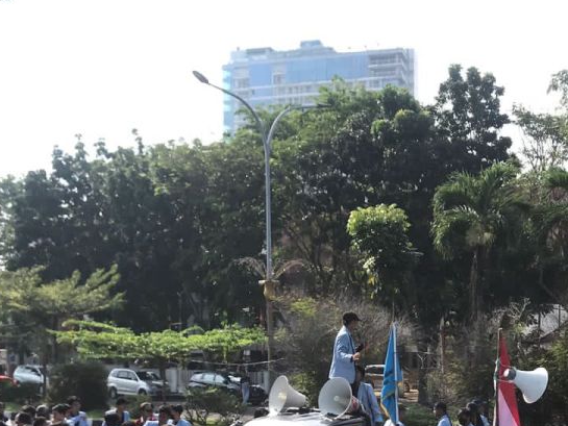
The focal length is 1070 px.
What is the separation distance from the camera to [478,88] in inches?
1531

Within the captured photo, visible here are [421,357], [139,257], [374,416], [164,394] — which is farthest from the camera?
[139,257]

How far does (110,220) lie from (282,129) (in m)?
8.83

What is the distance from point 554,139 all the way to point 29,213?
23373mm

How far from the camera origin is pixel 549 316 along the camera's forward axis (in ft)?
122

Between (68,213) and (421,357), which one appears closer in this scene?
(421,357)

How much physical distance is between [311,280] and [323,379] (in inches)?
484

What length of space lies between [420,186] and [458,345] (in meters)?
13.5

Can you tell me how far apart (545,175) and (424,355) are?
19.0 feet

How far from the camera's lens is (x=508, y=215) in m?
29.9

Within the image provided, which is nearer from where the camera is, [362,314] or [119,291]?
[362,314]

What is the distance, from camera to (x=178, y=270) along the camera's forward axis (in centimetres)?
4597

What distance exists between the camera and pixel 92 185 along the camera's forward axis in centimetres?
4881

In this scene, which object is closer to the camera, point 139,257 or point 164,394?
point 164,394

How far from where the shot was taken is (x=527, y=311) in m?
29.7

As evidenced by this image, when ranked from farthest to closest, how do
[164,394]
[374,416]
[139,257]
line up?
[139,257] > [164,394] > [374,416]

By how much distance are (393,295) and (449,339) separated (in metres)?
5.36

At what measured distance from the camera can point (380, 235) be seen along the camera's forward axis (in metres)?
31.5

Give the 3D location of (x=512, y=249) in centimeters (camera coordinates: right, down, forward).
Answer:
(661, 106, 3111)

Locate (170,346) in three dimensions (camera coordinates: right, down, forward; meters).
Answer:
(-3.41, 4.00, 31.97)

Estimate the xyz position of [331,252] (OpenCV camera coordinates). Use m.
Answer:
(1.81, 1.50, 40.47)

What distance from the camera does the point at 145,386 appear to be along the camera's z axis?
37.4 metres

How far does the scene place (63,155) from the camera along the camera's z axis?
1934 inches
